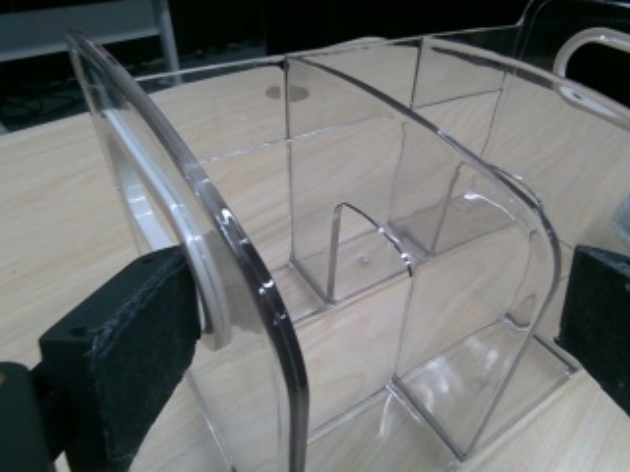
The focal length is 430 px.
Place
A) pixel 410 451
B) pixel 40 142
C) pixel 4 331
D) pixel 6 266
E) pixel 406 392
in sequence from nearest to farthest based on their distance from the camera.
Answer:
pixel 410 451 < pixel 406 392 < pixel 4 331 < pixel 6 266 < pixel 40 142

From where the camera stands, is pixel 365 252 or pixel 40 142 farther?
pixel 40 142

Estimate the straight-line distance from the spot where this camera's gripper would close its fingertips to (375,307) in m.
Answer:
0.134

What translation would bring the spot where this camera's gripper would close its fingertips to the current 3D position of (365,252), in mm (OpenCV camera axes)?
(16, 3, 163)

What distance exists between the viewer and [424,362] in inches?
8.41

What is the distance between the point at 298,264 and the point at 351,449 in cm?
11.4

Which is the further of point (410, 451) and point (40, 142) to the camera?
point (40, 142)

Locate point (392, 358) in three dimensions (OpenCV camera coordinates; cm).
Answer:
(4.0, 6.3, 21.6)

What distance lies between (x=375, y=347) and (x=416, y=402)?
1.39 inches

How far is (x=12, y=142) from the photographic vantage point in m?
0.375

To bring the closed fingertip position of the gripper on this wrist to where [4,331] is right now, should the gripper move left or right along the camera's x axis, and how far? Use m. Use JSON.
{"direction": "left", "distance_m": 0.176}

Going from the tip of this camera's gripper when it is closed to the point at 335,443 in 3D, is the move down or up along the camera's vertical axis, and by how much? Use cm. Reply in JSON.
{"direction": "down", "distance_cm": 8.2}

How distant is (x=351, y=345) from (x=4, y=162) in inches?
12.43

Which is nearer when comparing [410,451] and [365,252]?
[410,451]

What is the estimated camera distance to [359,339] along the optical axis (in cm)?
22.5

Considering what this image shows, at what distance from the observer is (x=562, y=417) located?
0.191 metres

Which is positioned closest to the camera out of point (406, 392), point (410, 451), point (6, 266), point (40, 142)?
point (410, 451)

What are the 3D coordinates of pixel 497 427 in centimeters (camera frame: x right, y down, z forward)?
(8.3, 8.7, 18.8)

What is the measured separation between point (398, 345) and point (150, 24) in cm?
200.9

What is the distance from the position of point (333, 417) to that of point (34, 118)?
202.3 centimetres

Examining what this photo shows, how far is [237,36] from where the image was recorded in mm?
2587

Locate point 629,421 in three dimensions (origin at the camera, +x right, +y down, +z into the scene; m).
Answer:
(0.147, 0.087, 0.189)

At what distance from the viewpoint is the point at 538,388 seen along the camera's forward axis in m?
0.203

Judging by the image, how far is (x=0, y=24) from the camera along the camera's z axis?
155.2 cm

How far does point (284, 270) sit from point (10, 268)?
16.1 centimetres

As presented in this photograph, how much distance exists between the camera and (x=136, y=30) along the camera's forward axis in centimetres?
181.2

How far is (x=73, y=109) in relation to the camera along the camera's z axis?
1.847 metres
